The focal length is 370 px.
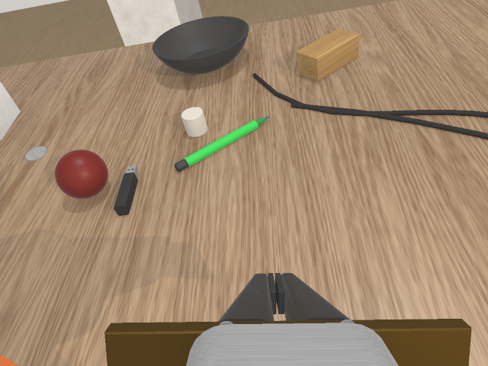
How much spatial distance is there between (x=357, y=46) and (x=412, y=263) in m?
0.278

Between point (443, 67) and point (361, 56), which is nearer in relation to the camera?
point (443, 67)

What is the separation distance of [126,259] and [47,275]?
0.060 metres

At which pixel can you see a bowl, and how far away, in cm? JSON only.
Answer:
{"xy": [202, 43], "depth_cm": 51.5}

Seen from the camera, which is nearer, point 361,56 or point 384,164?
point 384,164

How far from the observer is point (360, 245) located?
0.827 ft

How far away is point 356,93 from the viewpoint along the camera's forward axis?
38.2 cm

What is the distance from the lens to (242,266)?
25.6 centimetres

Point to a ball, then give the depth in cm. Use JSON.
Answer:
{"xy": [81, 174], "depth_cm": 30.7}

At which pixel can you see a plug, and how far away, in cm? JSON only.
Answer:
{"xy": [126, 191], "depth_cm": 31.5}

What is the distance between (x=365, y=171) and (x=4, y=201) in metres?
0.329

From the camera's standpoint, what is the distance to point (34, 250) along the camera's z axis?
0.300 m

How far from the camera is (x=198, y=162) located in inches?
13.62

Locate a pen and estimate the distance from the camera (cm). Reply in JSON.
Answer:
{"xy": [218, 144], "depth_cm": 34.7}

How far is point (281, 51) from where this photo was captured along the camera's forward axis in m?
0.479

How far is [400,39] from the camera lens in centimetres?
44.9

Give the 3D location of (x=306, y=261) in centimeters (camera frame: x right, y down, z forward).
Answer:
(4.1, 5.2, 25.0)

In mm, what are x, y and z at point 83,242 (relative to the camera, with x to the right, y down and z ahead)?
(-127, 47, 298)

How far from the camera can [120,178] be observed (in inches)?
13.72

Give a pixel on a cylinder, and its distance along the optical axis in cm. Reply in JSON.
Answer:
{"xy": [195, 121], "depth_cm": 36.3}

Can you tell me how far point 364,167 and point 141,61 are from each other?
0.370 m

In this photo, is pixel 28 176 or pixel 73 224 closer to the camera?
pixel 73 224

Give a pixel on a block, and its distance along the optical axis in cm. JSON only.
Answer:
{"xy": [328, 54], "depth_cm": 39.9}
